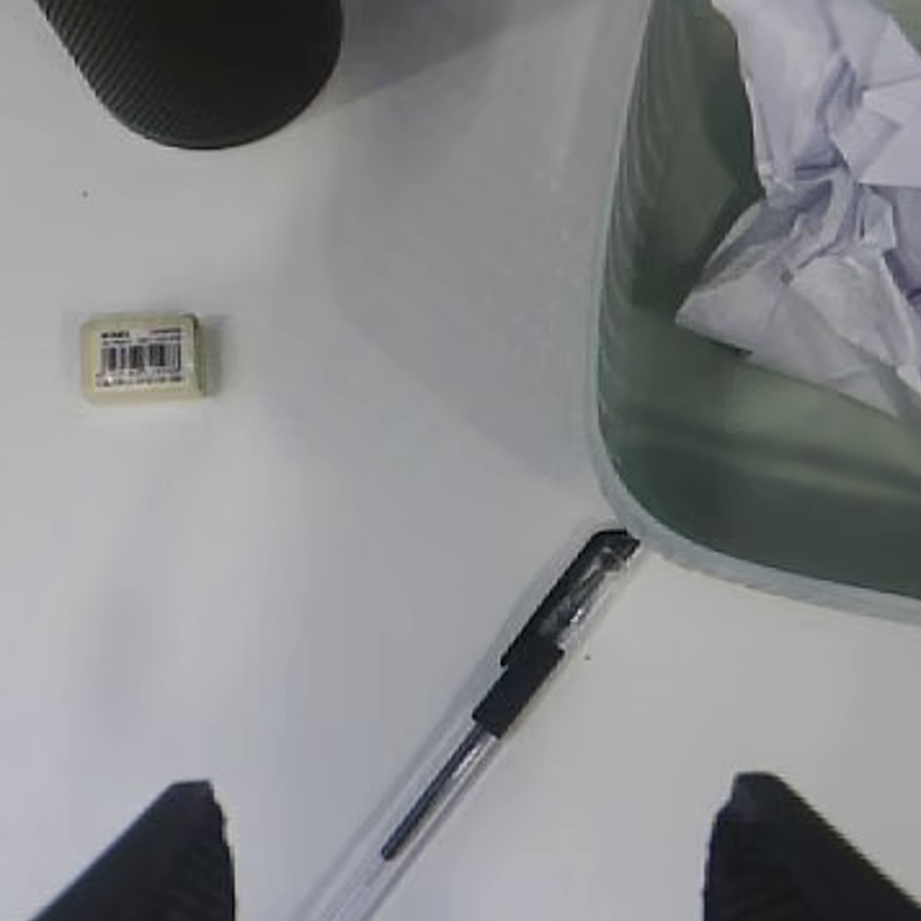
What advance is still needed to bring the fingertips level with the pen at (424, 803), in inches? 7.4 in.
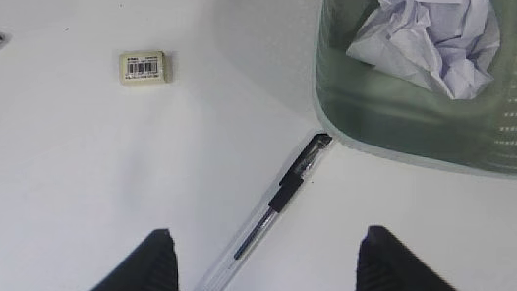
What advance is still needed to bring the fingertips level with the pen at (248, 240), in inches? 7.4 in.
